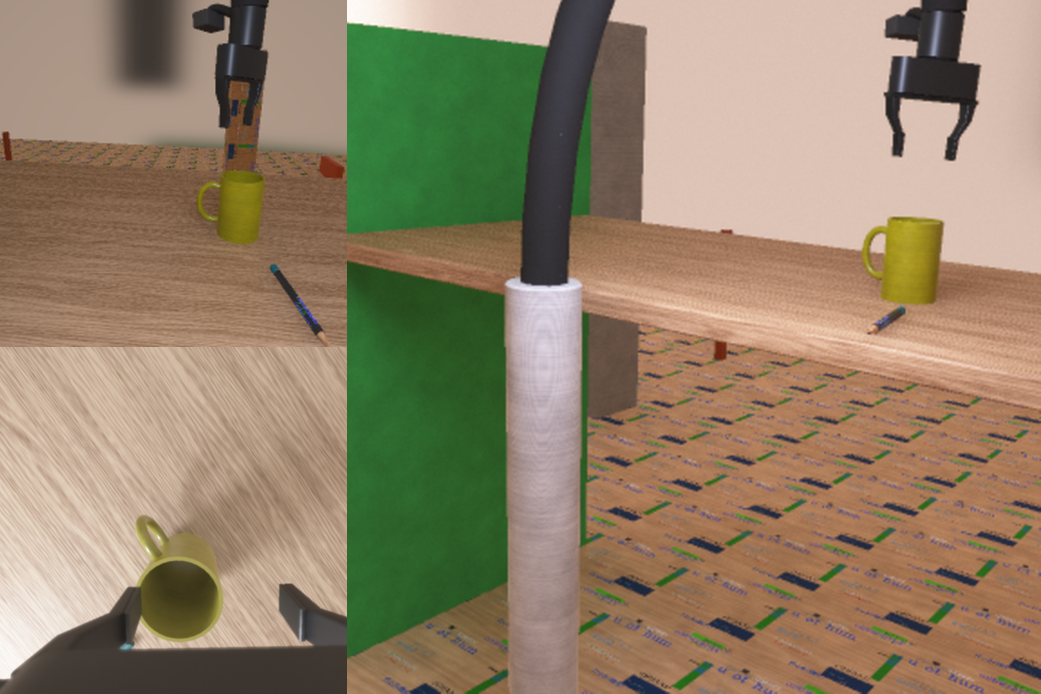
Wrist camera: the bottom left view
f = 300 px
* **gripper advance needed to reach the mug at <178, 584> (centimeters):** 17.2
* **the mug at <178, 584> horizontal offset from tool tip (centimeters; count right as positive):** -2.2
